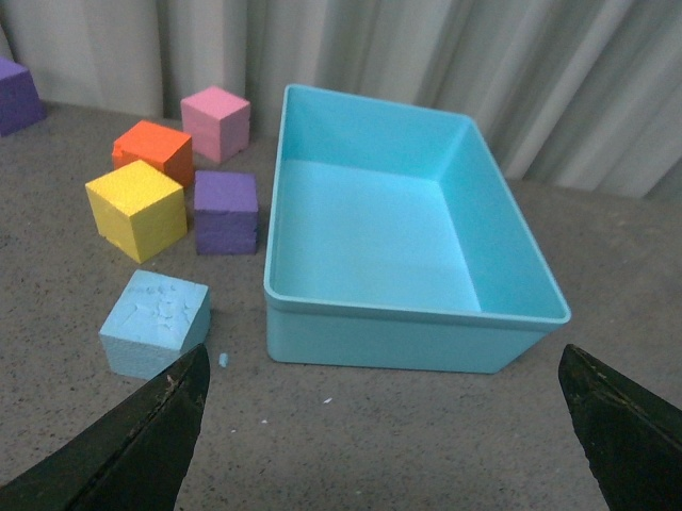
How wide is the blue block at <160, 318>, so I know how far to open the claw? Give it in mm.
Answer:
73
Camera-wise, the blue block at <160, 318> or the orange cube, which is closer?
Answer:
blue block
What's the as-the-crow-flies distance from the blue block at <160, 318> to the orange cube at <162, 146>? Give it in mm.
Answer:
214
